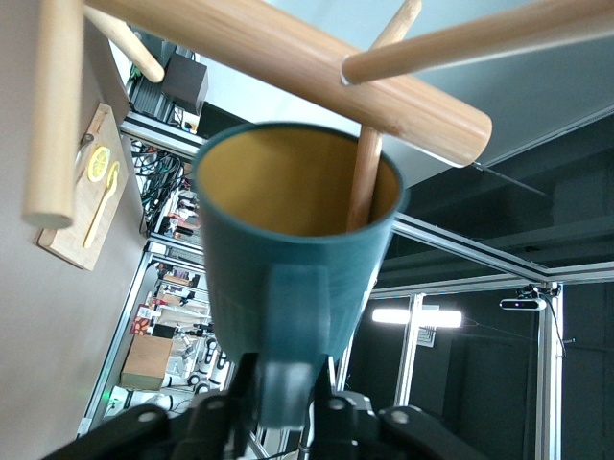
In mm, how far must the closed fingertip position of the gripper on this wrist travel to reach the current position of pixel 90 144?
553

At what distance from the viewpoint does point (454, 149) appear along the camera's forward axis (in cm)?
15.2

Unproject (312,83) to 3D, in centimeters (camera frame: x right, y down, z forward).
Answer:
(0.1, -5.5, 13.5)

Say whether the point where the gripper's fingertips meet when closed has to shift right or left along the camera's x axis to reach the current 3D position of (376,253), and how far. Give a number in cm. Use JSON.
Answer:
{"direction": "right", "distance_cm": 3.2}

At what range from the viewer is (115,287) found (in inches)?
53.29

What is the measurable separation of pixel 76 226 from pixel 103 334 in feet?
3.42

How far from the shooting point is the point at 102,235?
31.76 inches

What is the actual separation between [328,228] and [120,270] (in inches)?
54.79

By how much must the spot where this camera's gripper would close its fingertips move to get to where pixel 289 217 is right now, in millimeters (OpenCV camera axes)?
(1, -70, 4)

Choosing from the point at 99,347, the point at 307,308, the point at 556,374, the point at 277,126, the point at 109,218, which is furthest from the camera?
the point at 99,347

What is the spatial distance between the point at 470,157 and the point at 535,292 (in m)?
1.01

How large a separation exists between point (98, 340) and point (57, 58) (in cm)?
150.4

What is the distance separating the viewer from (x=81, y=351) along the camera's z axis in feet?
3.58

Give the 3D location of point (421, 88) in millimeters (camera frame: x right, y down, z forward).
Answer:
(42, -55, 141)

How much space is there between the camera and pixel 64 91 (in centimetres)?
11.4

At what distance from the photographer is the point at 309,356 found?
10.6 centimetres

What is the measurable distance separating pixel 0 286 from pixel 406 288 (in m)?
1.49

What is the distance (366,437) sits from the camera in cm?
10.7

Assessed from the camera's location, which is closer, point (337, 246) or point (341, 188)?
point (337, 246)

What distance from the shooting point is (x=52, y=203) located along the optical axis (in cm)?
11.4

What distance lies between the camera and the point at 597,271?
3.183ft

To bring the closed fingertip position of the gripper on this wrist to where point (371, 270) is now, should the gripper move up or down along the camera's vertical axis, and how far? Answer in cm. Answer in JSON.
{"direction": "up", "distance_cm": 5.0}

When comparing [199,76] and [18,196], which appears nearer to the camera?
[18,196]

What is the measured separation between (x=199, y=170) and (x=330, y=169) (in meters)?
0.06

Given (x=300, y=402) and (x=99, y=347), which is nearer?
(x=300, y=402)

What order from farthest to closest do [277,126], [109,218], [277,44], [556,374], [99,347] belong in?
[99,347] → [556,374] → [109,218] → [277,126] → [277,44]

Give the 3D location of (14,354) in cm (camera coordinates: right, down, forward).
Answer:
(-45.7, 18.6, 57.1)
